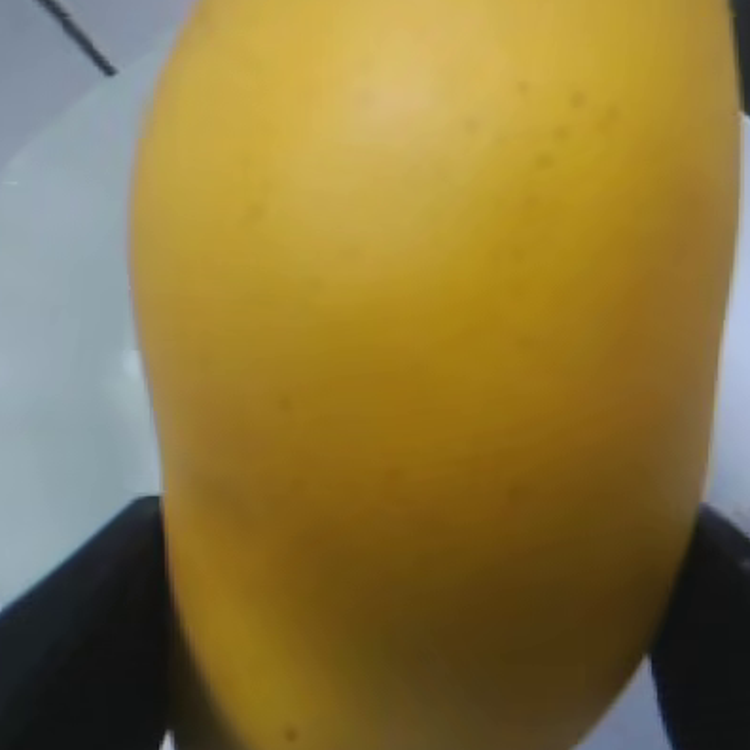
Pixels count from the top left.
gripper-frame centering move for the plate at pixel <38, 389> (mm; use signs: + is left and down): 126, 63
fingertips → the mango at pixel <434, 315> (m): 0.062
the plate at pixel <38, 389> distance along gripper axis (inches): 7.5
